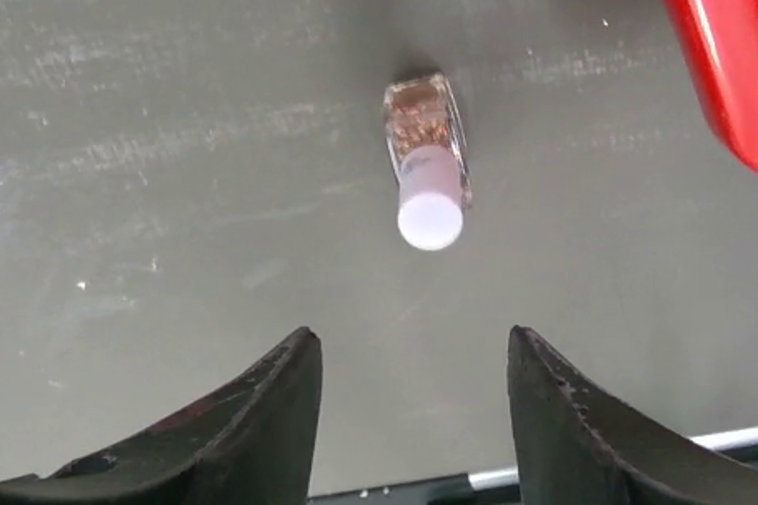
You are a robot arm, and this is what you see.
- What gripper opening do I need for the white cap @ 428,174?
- About 1.4 cm.
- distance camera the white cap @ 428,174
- Estimated at 16.1 cm.
